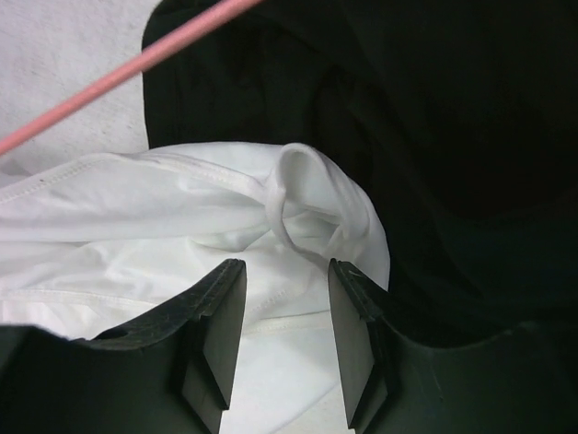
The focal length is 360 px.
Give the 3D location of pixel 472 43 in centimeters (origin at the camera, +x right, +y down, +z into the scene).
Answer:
(5.3, -4.9, 10.3)

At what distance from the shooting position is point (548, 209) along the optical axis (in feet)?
0.284

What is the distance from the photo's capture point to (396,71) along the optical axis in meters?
0.106

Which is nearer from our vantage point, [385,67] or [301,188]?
[385,67]

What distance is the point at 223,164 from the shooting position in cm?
15.6

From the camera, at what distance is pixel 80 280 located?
0.231 metres

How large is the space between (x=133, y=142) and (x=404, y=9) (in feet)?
0.534

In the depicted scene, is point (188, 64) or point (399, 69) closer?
point (399, 69)

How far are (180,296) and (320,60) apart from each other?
0.102 meters

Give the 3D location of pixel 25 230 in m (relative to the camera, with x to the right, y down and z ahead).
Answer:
(-0.144, 0.008, 0.195)

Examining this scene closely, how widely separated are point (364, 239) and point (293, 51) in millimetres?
81

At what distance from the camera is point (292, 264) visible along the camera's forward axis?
0.596 ft

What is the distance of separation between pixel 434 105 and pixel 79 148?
20.6cm

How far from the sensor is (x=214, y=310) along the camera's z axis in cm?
9.2

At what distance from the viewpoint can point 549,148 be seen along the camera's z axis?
0.096 metres

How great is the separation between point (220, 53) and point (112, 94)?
0.261ft

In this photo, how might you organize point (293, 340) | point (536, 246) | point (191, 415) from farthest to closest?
point (293, 340), point (536, 246), point (191, 415)

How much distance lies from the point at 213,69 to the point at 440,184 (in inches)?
4.74

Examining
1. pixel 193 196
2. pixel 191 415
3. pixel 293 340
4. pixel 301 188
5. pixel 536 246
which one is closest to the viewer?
pixel 191 415

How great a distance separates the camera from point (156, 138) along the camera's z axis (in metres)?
0.202

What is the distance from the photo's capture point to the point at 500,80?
0.339ft

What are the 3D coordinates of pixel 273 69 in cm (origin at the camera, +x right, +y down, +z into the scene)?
(-0.7, -6.4, 15.6)

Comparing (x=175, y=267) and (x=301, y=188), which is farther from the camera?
(x=175, y=267)
